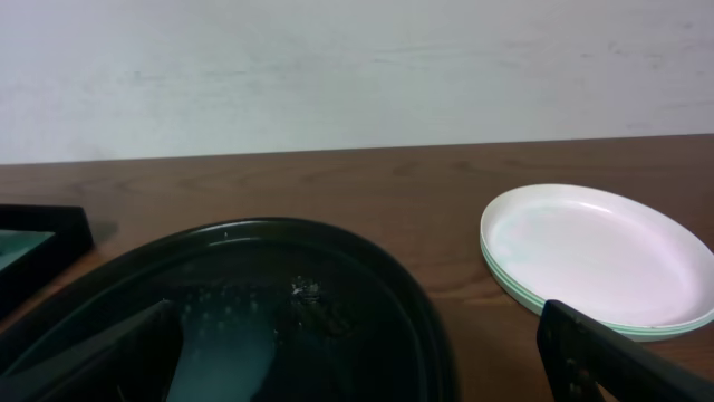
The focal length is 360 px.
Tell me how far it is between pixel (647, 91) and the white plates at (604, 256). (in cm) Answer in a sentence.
The white plates at (604, 256) lie at a distance from pixel (647, 91) of about 35 cm.
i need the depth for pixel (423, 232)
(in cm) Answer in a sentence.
The camera sees pixel (423, 232) at a depth of 40 cm.
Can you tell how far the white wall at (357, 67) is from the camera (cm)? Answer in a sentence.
The camera sees the white wall at (357, 67) at a depth of 55 cm.
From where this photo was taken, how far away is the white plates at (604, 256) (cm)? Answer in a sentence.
The photo places the white plates at (604, 256) at a depth of 33 cm.
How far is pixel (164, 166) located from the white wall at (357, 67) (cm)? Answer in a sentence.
The straight-line distance between pixel (164, 166) and the white wall at (357, 67) is 37 cm.
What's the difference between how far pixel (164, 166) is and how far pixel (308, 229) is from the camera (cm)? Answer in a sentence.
Depth-wise, pixel (164, 166) exceeds pixel (308, 229) by 23 cm.
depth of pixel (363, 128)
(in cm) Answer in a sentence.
Pixel (363, 128) lies at roughly 60 cm from the camera.
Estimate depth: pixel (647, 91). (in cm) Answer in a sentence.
Pixel (647, 91) lies at roughly 53 cm from the camera.
